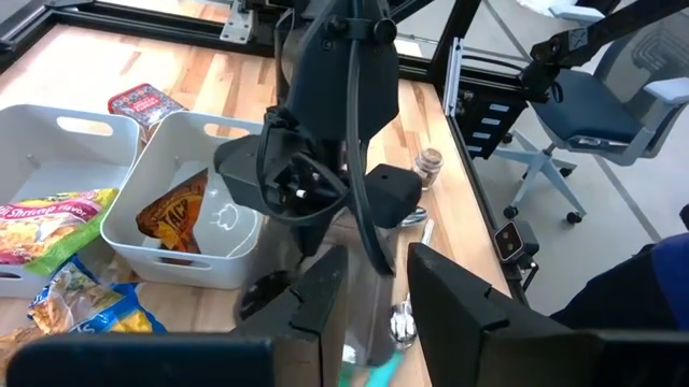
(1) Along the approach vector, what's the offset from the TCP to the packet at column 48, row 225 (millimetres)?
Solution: 174
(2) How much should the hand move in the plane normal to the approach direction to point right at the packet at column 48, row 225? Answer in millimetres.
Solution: left by 269 / down by 69
